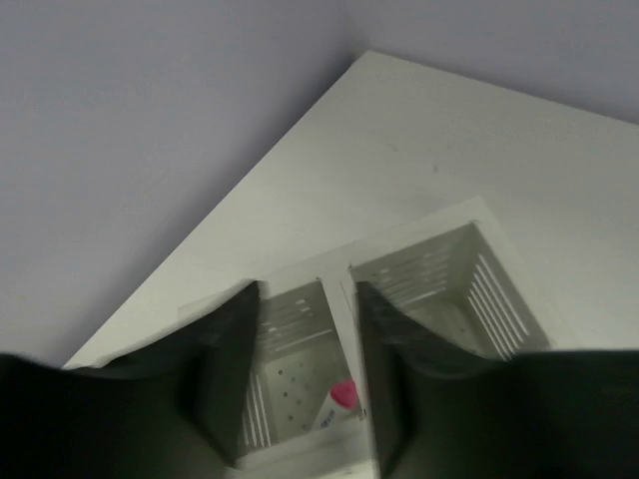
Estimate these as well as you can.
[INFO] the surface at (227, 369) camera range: 9.0 cm
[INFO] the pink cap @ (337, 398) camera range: 18.9 cm
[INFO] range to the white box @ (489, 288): 22.2 cm
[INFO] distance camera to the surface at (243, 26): 39.4 cm
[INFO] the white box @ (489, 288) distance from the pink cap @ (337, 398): 10.6 cm
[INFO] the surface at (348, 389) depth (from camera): 19.0 cm
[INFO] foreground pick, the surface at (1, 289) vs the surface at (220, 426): The surface at (220, 426)
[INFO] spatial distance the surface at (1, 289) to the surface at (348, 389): 31.3 cm
